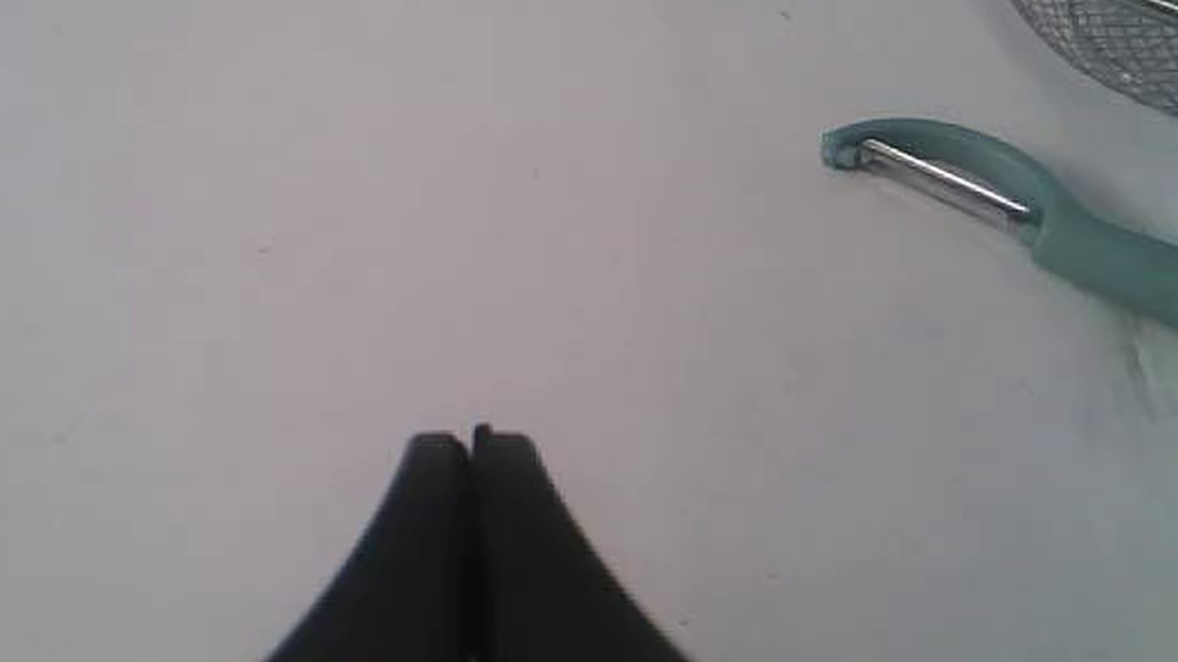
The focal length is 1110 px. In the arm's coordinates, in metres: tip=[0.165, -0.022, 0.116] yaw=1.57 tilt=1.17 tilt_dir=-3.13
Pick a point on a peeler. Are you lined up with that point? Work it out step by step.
Peeler: at (1021, 208)
Where the gripper would land if lowered vertically: below the picture
Error right in the picture ≈ 0.157 m
Error up in the picture ≈ 0.167 m
Picture right, in the arm's axes = (cos(yaw), sin(yaw)) = (cos(1.57), sin(1.57)) = (0.001, 1.000)
Picture up, in the arm's axes = (-sin(yaw), cos(yaw)) = (-1.000, 0.001)
Move = error right * picture right + error up * picture up = 0.157 * (0.001, 1.000) + 0.167 * (-1.000, 0.001) = (-0.167, 0.157) m
Goal = tip + move = (0.165, -0.022) + (-0.167, 0.157) = (-0.002, 0.135) m
Length of the move = sqrt((-0.167)^2 + 0.157^2) = 0.229 m
Lined up (within 0.02 m)? 0.229 >= 0.02, so no
